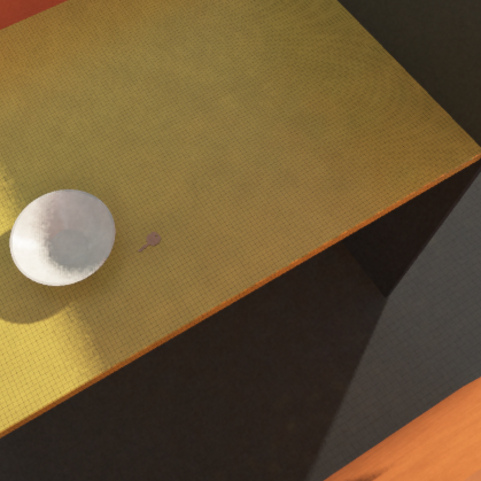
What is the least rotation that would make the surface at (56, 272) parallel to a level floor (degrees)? about 41°
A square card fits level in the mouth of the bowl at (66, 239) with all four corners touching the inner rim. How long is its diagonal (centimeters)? about 18 cm
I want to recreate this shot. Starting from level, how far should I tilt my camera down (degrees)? about 66°
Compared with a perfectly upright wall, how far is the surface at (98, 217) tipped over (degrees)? about 49°
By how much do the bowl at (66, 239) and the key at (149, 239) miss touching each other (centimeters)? about 6 cm
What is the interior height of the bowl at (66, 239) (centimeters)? about 5 cm
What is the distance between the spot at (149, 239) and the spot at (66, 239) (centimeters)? about 16 cm
